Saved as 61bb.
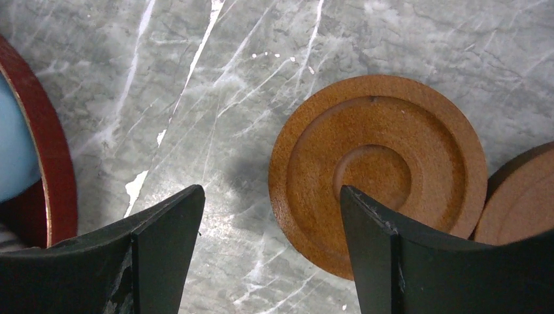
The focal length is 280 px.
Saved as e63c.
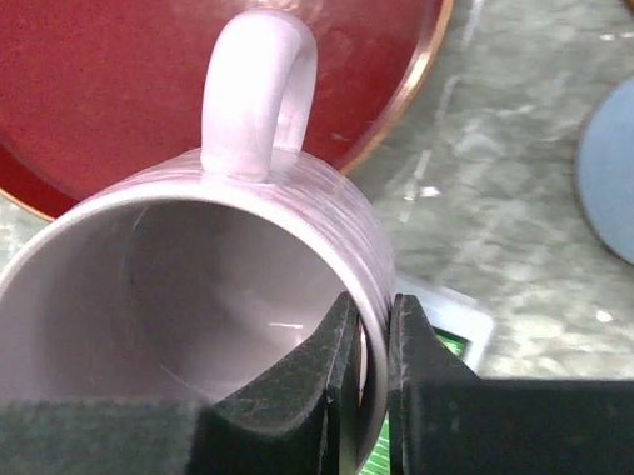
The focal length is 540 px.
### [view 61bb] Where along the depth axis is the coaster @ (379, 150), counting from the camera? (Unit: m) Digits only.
0.149

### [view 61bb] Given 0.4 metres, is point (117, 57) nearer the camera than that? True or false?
True.

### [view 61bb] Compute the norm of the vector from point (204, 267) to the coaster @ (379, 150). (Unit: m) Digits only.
0.127

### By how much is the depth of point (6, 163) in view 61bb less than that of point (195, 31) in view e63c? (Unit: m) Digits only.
0.154

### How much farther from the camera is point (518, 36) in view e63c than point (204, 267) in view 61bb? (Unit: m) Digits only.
0.091

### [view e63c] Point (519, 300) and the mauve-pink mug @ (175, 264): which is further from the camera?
point (519, 300)

